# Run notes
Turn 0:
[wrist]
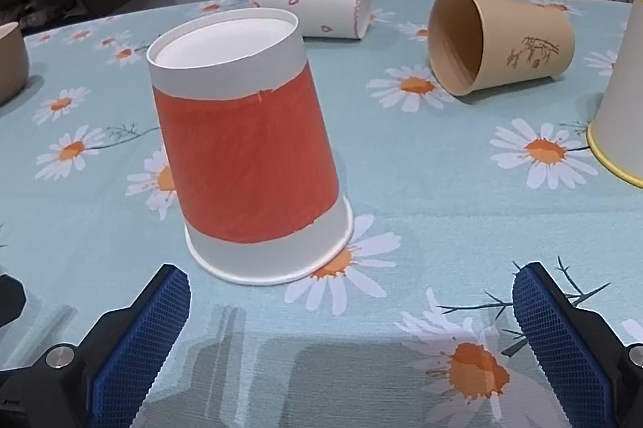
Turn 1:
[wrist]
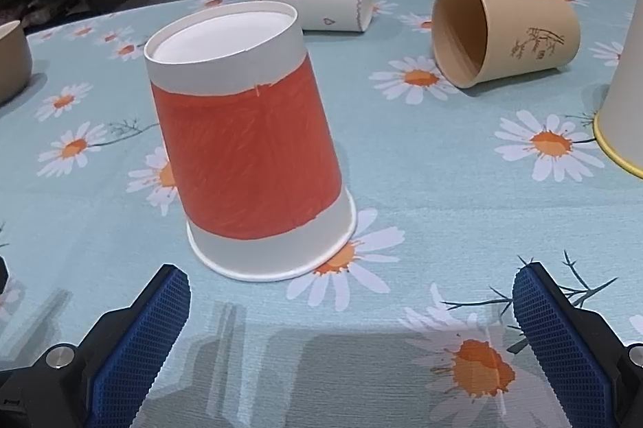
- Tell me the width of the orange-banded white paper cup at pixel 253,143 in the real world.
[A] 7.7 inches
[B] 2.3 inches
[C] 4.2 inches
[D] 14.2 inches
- [B] 2.3 inches
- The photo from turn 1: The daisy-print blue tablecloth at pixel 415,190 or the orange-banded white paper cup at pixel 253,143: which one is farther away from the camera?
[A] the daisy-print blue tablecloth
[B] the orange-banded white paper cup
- [A] the daisy-print blue tablecloth
